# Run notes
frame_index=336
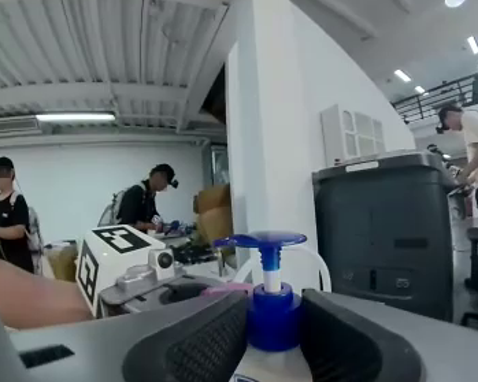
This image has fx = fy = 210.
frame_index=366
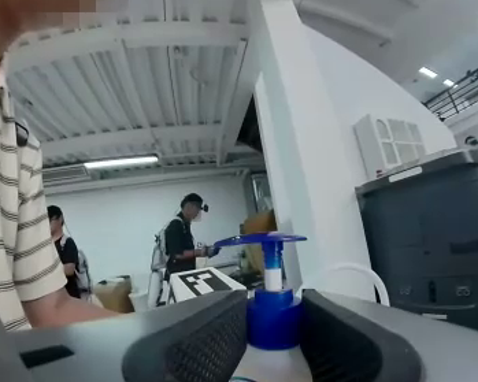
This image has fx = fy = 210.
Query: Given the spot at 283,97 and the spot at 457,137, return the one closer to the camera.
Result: The spot at 283,97
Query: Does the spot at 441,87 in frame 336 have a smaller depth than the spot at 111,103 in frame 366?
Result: No
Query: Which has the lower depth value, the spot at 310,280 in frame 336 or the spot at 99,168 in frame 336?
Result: The spot at 310,280 in frame 336
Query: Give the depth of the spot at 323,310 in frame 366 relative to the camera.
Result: 0.3 feet
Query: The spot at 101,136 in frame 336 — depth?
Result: 11.5 feet
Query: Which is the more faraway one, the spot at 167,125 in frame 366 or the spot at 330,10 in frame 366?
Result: The spot at 330,10 in frame 366
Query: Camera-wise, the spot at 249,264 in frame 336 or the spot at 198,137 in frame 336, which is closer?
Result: The spot at 249,264 in frame 336
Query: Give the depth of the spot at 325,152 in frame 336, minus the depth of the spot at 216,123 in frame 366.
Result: -3.4 feet
